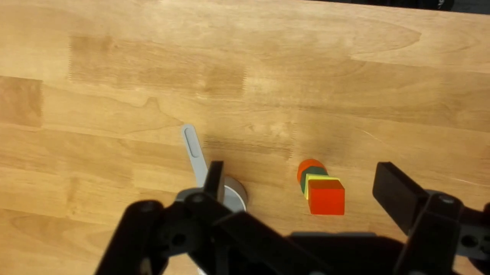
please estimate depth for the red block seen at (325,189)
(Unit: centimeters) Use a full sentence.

The red block seen at (325,189) appears at a camera distance of 27.7 centimeters.

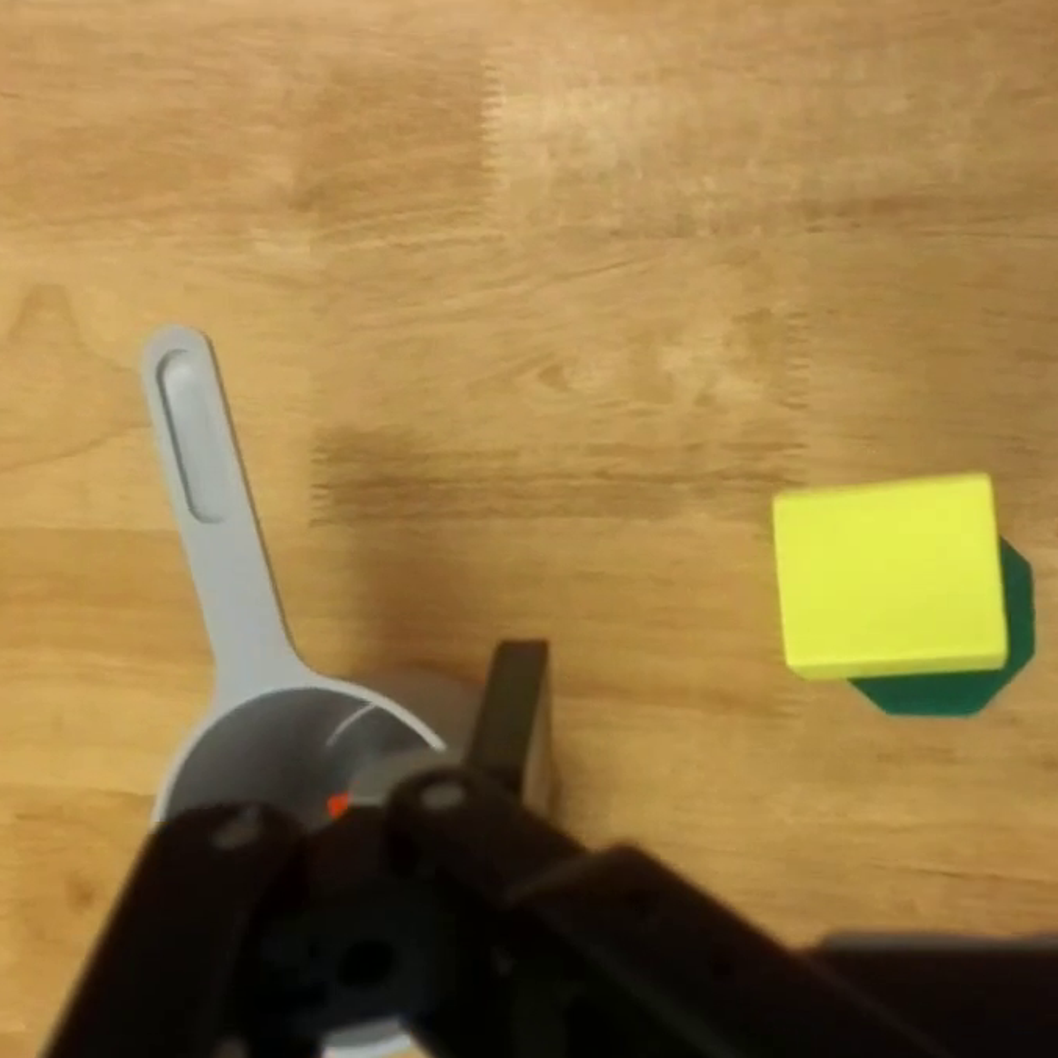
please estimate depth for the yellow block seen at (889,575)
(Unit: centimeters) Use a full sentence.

The yellow block seen at (889,575) appears at a camera distance of 17.8 centimeters.

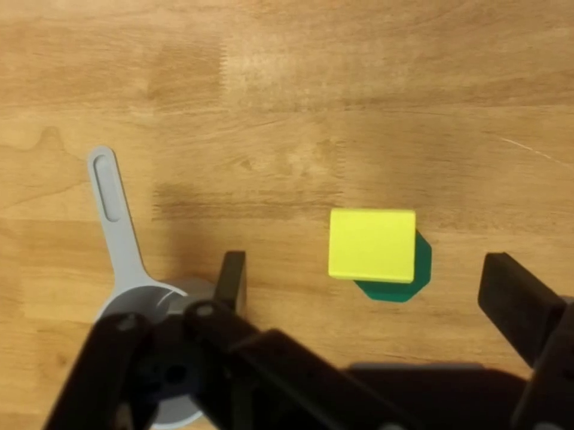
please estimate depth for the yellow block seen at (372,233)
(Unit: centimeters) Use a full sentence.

The yellow block seen at (372,233) appears at a camera distance of 17.7 centimeters.

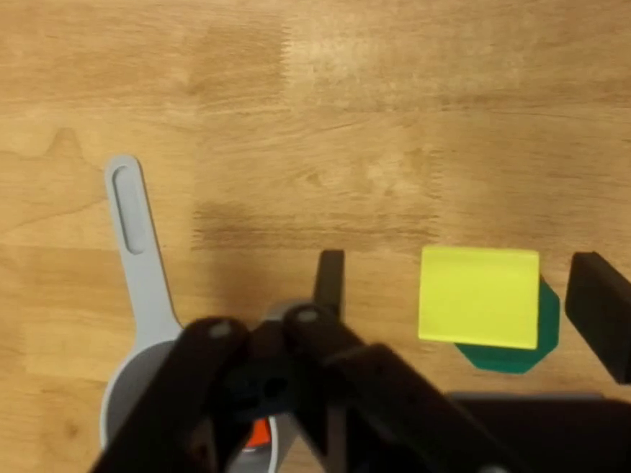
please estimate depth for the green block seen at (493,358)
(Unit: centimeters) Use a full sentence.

The green block seen at (493,358) appears at a camera distance of 17.9 centimeters.

